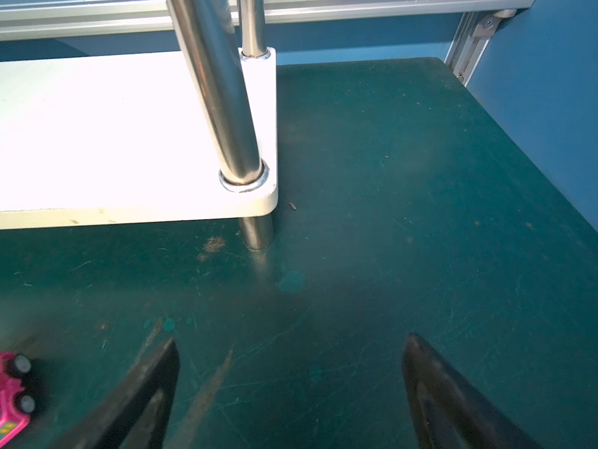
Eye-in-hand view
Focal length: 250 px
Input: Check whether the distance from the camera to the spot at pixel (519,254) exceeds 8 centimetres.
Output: yes
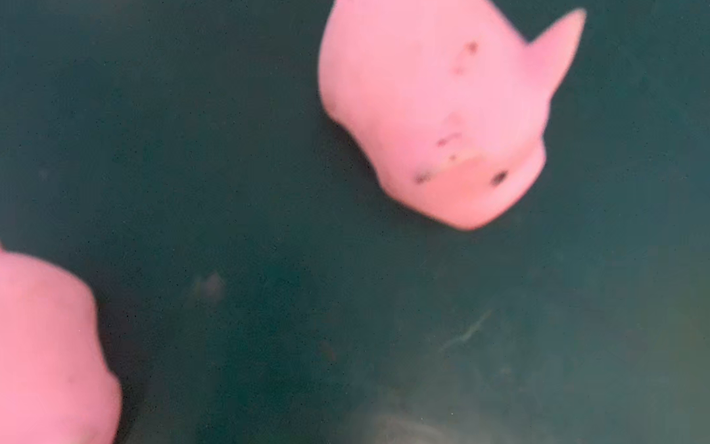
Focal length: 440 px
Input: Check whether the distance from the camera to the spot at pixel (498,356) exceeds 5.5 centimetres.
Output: yes
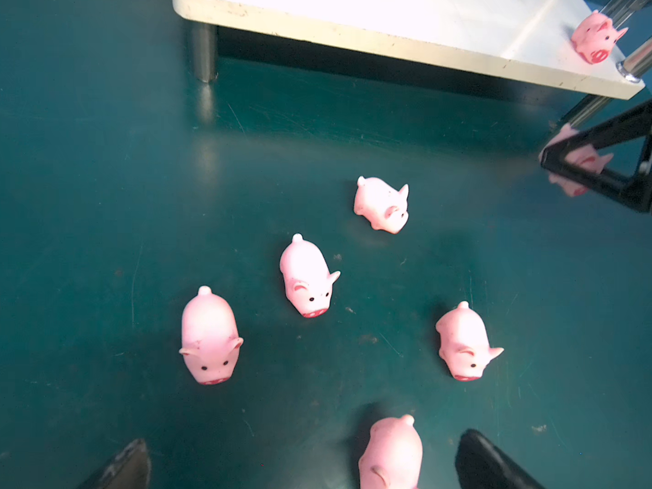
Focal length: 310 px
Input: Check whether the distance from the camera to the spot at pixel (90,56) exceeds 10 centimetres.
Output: yes
